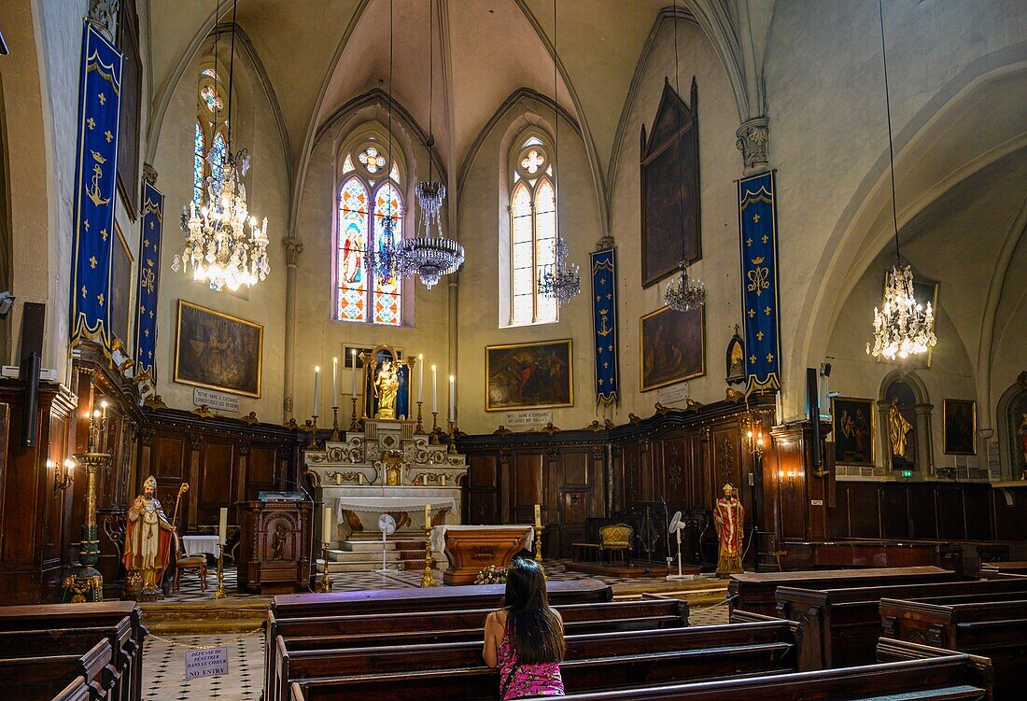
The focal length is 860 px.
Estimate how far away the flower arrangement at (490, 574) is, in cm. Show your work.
Endpoints: (477, 575), (506, 575)
Real size: about 36.2 cm
Size in the image = 506 - 477 = 29 px
Distance from the camera = focal length * real size / size in the image = 860 * 36.2 / 29 = 1073.5 cm
